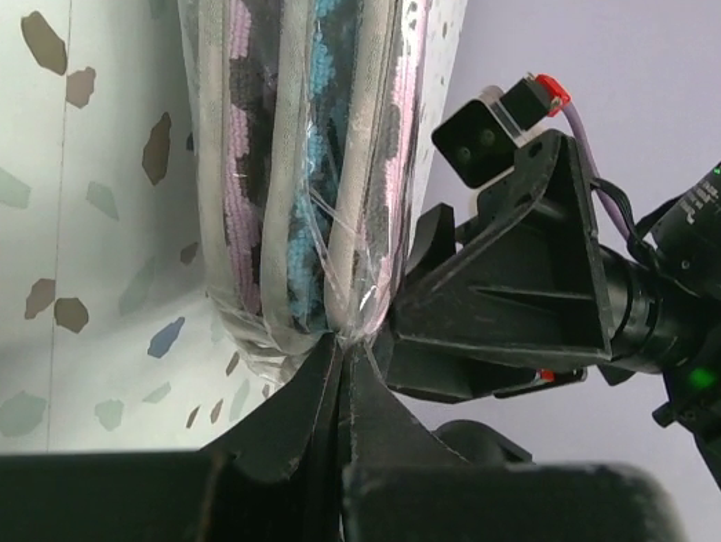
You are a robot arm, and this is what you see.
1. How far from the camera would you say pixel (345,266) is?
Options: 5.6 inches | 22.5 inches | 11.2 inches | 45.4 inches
5.6 inches
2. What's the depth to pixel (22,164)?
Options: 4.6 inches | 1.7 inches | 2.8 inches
4.6 inches
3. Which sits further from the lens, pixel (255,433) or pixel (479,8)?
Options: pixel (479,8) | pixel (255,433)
pixel (479,8)
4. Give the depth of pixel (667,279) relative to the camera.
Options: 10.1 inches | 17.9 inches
10.1 inches
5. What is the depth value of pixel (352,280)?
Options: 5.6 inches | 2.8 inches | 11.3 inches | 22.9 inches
5.6 inches
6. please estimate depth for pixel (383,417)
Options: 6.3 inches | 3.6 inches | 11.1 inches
3.6 inches
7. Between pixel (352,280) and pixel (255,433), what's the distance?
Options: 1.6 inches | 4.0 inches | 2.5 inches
2.5 inches
